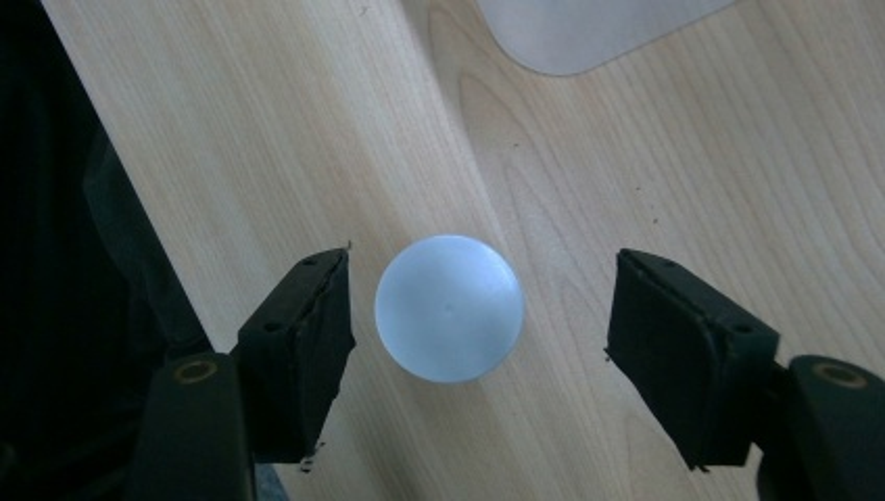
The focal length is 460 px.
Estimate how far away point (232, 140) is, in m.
0.173
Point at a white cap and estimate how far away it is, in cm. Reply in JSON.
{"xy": [449, 303], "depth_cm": 12.3}
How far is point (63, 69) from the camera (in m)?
0.224
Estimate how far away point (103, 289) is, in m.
0.245
